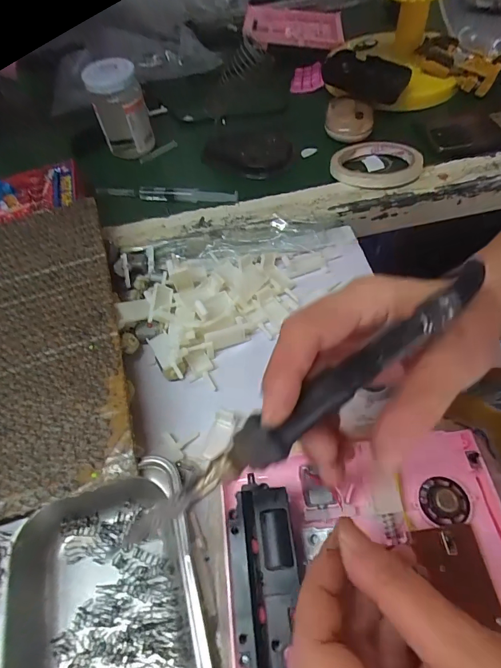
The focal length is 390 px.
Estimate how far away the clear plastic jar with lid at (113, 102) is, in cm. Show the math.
Endpoints: (102, 59), (139, 158)
Physical size ≈ 13.0 cm
Size in pixels = sqrt((139 - 102)^2 + (158 - 59)^2) = 106 px
Distance = focal length * physical size / size in pixels = 390 * 13.0 / 106 = 47.8 cm
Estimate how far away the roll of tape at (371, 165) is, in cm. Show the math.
Endpoints: (329, 165), (423, 165)
Physical size ≈ 10.7 cm
Size in pixels = 423 - 329 = 94 px
Distance = focal length * physical size / size in pixels = 390 * 10.7 / 94 = 44.4 cm
